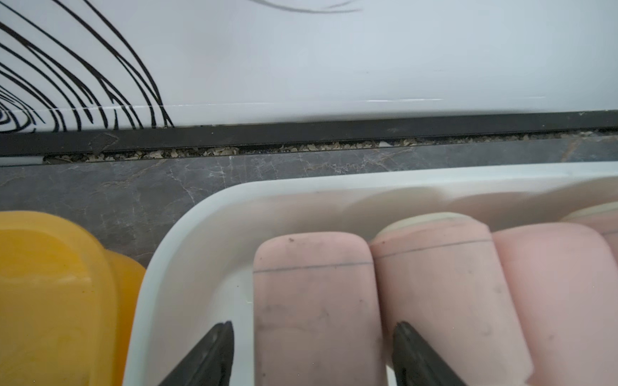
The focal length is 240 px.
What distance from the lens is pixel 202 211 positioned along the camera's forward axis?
113 mm

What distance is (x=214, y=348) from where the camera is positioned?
0.255 feet

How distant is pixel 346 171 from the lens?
0.665 ft

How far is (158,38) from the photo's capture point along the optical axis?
0.539ft

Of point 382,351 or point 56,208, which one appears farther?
point 56,208

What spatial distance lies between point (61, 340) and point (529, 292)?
26.0 cm

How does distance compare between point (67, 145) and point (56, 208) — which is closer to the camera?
point (56, 208)

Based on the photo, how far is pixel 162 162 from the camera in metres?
0.199

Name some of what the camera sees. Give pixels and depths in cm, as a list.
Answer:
- end pink sharpener (313, 281): 9.6 cm

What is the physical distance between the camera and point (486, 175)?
12.6 cm

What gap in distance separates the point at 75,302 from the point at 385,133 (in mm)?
272

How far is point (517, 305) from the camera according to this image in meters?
0.101

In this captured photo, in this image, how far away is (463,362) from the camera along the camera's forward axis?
8.3 centimetres

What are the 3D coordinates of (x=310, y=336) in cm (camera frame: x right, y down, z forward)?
(0.0, 5.1, 8.9)

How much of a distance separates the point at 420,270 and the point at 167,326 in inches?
4.30

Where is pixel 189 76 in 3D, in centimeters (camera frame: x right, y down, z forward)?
(-9.4, -8.6, 19.0)

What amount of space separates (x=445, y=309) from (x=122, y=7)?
0.227 metres

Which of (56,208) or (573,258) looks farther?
(56,208)
